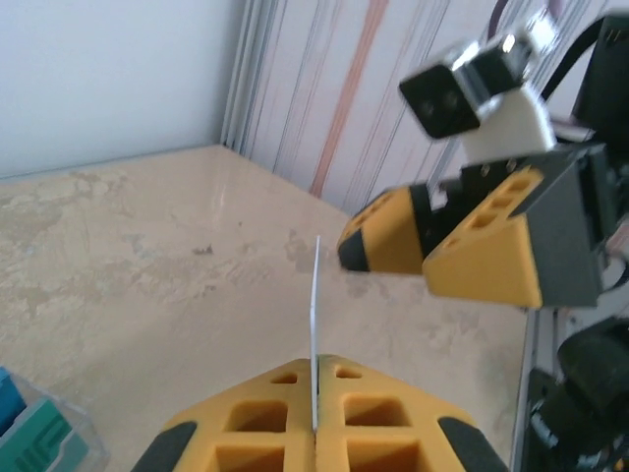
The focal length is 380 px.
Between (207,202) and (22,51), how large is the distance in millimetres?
337

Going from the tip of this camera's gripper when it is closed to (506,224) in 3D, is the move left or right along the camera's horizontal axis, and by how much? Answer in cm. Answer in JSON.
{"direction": "right", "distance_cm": 6.9}

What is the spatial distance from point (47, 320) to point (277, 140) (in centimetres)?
61.8

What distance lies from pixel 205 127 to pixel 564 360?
856mm

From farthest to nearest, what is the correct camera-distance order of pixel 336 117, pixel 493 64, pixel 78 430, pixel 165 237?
pixel 336 117 → pixel 165 237 → pixel 78 430 → pixel 493 64

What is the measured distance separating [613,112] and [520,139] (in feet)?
0.200

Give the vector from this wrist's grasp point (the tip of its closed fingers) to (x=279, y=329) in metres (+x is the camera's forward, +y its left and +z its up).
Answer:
(0.355, 0.037, -0.078)

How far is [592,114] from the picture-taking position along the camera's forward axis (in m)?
0.213

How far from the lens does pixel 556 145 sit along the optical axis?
191 millimetres

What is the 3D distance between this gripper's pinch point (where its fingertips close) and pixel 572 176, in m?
0.126

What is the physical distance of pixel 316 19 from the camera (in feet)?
2.462

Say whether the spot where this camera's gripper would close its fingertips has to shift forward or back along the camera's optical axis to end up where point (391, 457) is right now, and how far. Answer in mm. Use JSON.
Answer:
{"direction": "back", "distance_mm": 35}

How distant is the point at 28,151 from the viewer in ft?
2.052

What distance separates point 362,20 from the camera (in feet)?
2.322

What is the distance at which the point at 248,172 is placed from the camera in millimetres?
790

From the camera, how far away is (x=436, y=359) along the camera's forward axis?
484 mm

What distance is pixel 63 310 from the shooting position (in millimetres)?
383

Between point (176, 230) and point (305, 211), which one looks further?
point (305, 211)

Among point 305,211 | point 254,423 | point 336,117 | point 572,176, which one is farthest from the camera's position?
point 336,117

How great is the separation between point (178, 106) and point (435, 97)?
2.490 feet

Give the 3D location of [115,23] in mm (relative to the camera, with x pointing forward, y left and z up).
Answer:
(635, 327, 352)

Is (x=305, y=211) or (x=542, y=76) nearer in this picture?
(x=542, y=76)

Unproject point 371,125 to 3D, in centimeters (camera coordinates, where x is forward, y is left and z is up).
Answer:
(75.7, -12.1, 21.4)

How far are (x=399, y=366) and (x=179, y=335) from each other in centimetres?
25.4

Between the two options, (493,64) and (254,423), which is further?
(493,64)

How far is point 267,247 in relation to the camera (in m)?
0.585

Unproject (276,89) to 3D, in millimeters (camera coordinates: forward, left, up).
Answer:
(842, 75, 316)
